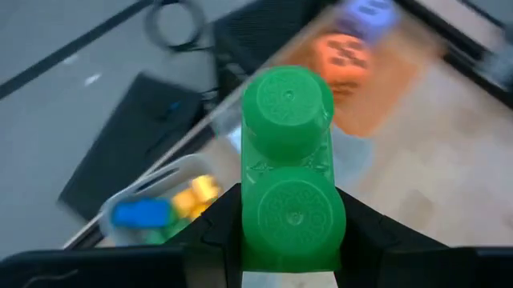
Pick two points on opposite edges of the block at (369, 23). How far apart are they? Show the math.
Actual size ≈ 9.9 cm
Edge pixels: (337, 23), (394, 23)
Size in the image = 394 - 337 = 57 px
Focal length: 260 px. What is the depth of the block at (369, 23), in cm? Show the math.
Depth = focal length * actual size / size in the image = 260 * 9.9 / 57 = 45.2 cm
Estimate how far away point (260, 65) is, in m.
0.790
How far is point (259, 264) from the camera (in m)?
0.076
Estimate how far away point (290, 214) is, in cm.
6.6
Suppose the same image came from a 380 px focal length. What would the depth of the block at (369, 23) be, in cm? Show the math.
Depth = focal length * actual size / size in the image = 380 * 9.9 / 57 = 66.0 cm
